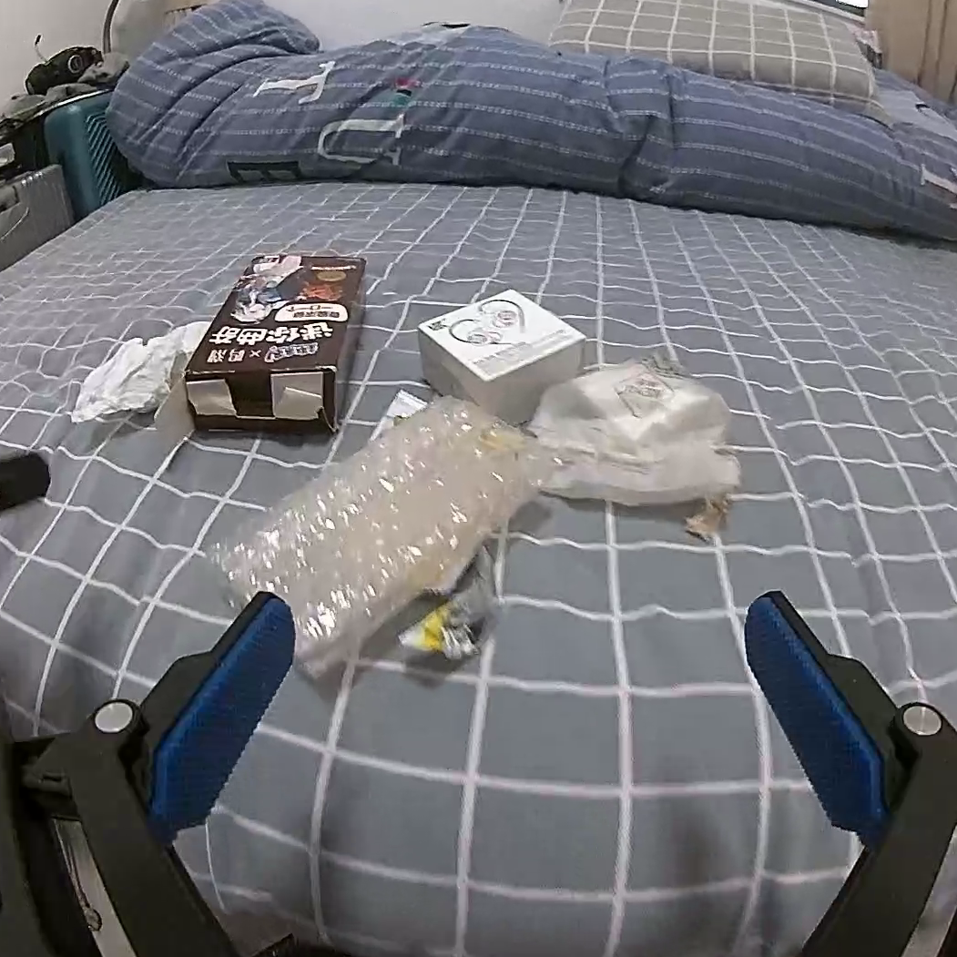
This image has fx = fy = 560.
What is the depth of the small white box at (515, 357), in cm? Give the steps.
Actual span ≈ 8.9 cm
Opposite edges: (427, 321), (569, 380)
Span in the image = √((569 − 427)² + (380 − 321)²) = 154 px
Depth = focal length × actual span / span in the image = 560 × 8.9 / 154 = 32.4 cm
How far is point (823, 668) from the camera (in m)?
0.082
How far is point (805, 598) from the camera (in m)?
0.216
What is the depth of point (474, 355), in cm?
29.7
